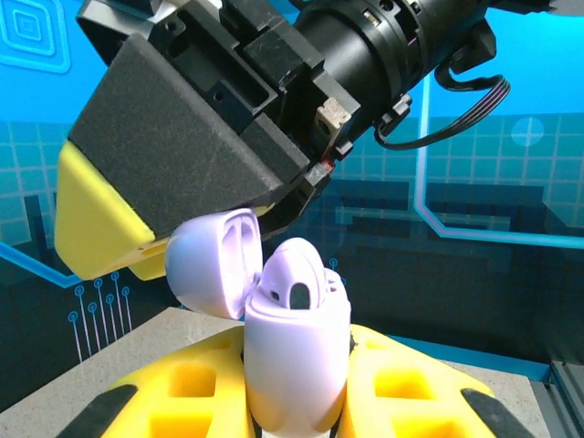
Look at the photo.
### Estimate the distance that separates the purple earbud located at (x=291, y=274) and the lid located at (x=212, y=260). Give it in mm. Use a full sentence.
Measured in 3D, the distance from the purple earbud located at (x=291, y=274) to the lid located at (x=212, y=260) is 16 mm.

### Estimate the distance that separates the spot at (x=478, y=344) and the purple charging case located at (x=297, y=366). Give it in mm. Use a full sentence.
Measured in 3D, the distance from the spot at (x=478, y=344) to the purple charging case located at (x=297, y=366) is 698 mm.

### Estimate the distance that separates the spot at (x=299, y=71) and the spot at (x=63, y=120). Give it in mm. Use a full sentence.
Measured in 3D, the distance from the spot at (x=299, y=71) to the spot at (x=63, y=120) is 587 mm.

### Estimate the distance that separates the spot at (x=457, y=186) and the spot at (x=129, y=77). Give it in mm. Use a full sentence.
Measured in 3D, the distance from the spot at (x=457, y=186) to the spot at (x=129, y=77) is 602 mm.

